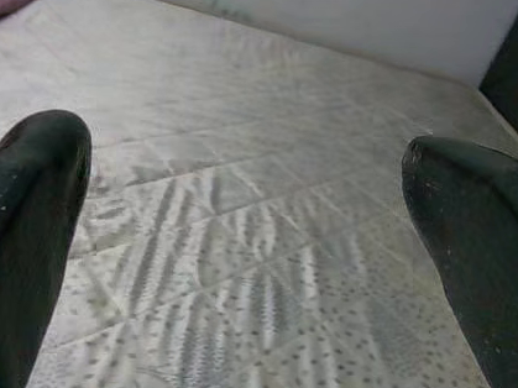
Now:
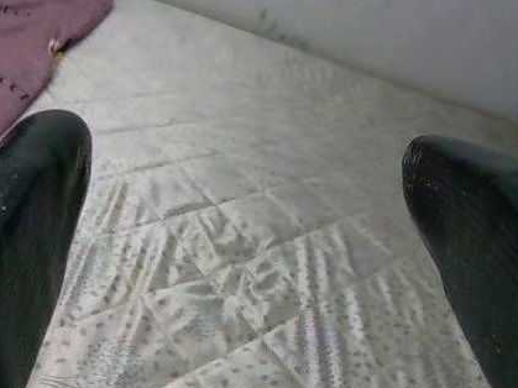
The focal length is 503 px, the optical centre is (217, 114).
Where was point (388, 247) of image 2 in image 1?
[262, 189]
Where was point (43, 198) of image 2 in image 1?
on the gripper
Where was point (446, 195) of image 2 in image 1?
on the gripper
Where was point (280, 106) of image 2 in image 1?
[195, 71]
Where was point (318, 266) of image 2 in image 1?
[173, 203]
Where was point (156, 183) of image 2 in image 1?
hidden
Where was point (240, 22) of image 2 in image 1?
[182, 1]
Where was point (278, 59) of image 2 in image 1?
[213, 32]
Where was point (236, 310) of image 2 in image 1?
hidden
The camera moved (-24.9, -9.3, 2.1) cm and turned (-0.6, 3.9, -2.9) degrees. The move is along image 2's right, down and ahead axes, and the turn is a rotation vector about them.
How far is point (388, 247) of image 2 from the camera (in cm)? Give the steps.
Same point in image 1: (262, 189)
Lens distortion: small
Corrected for the turn = (262, 189) rotated by (0.6, -3.9, 2.9) degrees = (224, 185)
Shift in x = 224 - 388 = -164 px
Pixels from centre = 224 - 217 = 7 px
Depth = (focal length * move right - pixels from centre * move ahead) / shift = (503 * (-24.9) - 7 * 2.1) / (-164) = (-12524.7 - 14.7) / (-164) = -12539.4 / (-164) = 76.5 cm
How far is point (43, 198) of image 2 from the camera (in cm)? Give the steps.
Same point in image 1: it moves with the camera, so can't triangulate
Depth: about 7.5 cm
